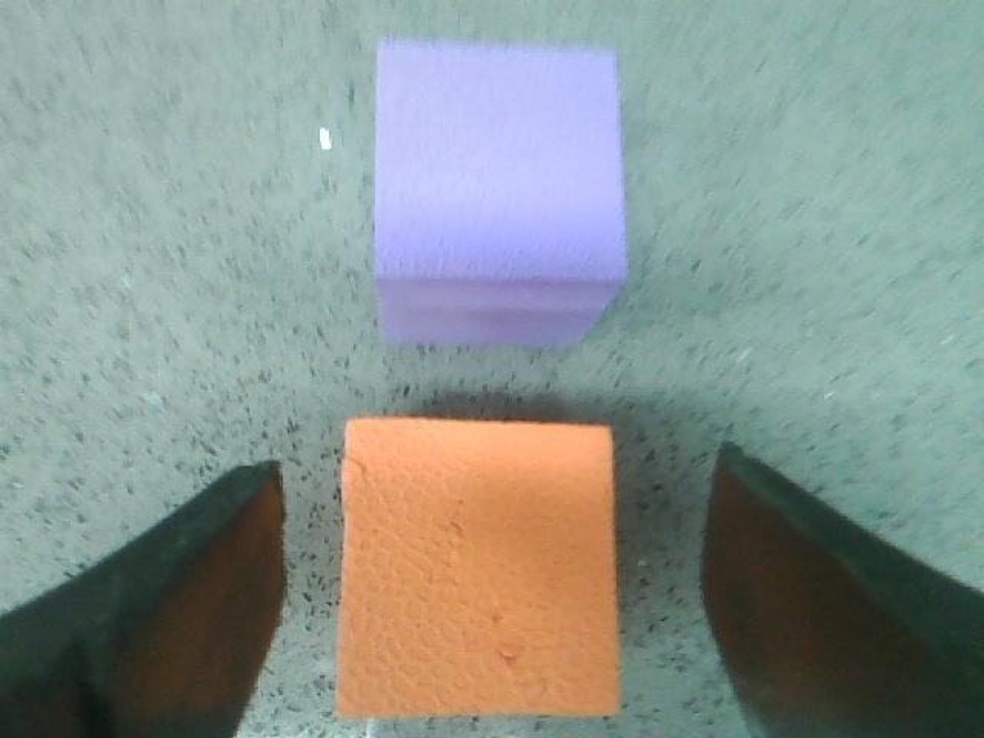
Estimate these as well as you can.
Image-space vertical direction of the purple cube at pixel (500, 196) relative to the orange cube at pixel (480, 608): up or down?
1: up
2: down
1
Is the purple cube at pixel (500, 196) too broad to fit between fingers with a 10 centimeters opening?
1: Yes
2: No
2
